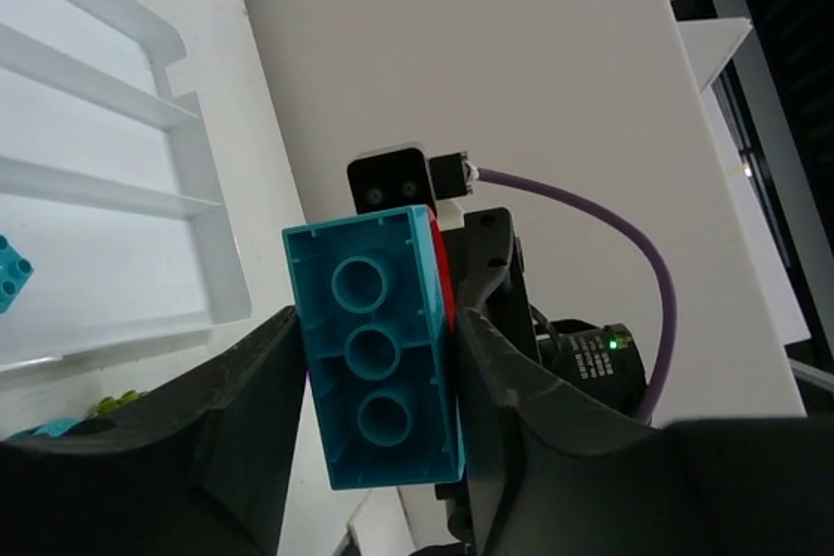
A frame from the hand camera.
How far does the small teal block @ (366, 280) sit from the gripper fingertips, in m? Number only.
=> 0.016
